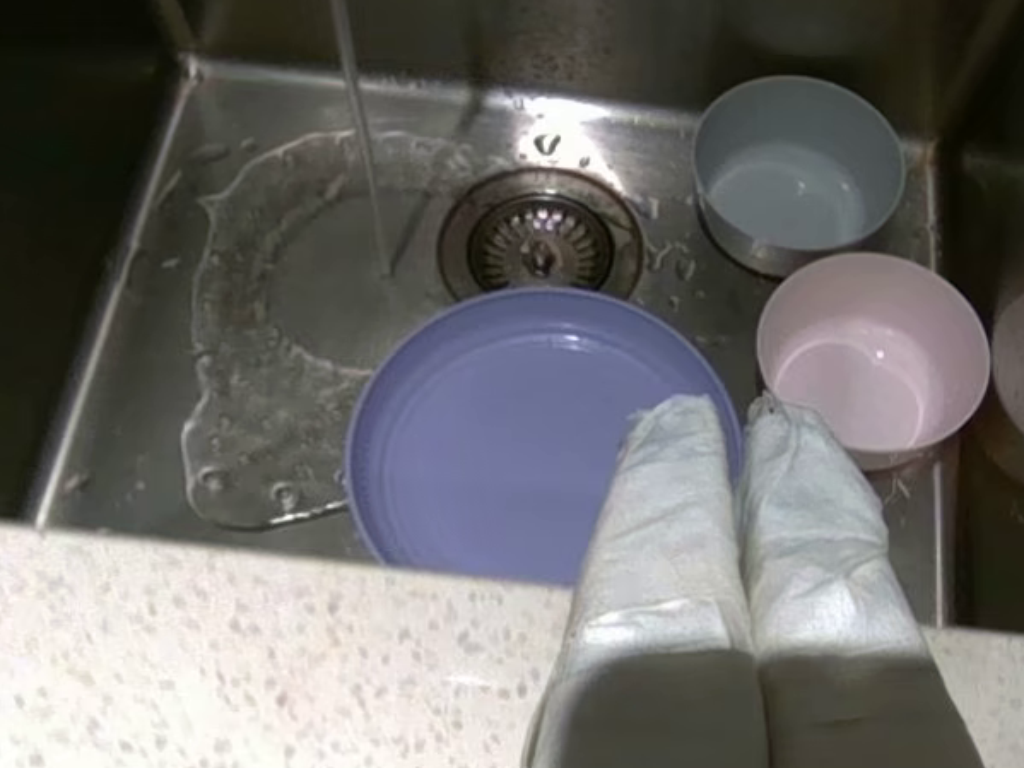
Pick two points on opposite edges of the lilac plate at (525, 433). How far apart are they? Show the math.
Real size ≈ 19.5 cm
Endpoints: (366, 542), (677, 331)
Size in the image = √((677 - 366)² + (542 - 331)²) = 376 px
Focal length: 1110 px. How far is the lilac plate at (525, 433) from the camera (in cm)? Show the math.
Depth = focal length · real size / size in the image = 1110 · 19.5 / 376 = 57.6 cm
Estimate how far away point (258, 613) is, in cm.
31.5
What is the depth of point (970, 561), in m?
0.557
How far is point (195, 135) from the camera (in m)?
0.655
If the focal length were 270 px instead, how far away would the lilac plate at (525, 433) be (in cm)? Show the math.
Depth = focal length · real size / size in the image = 270 · 19.5 / 376 = 14.0 cm
